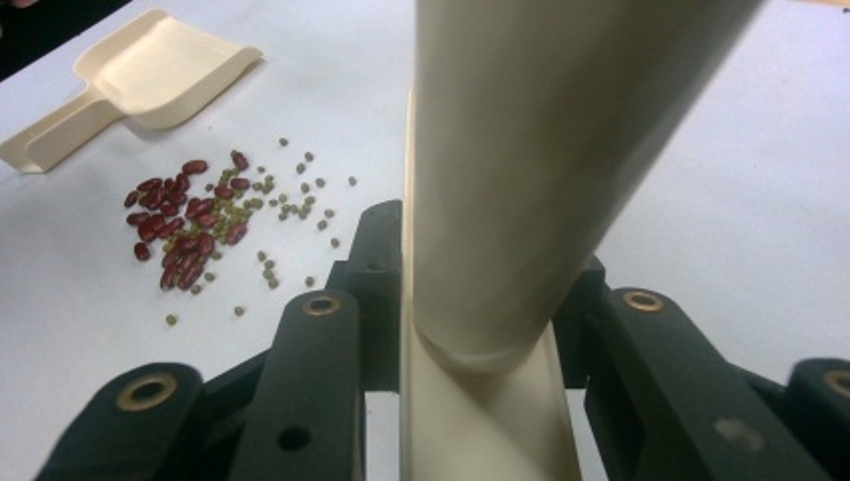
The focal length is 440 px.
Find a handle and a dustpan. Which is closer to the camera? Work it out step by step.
Handle: at (39, 147), depth ≈ 32.0 cm
Dustpan: at (157, 69), depth ≈ 37.8 cm
Comparison: 32.0 < 37.8
Answer: handle
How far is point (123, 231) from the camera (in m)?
0.26
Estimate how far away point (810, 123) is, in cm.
19.1
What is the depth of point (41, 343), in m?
0.23
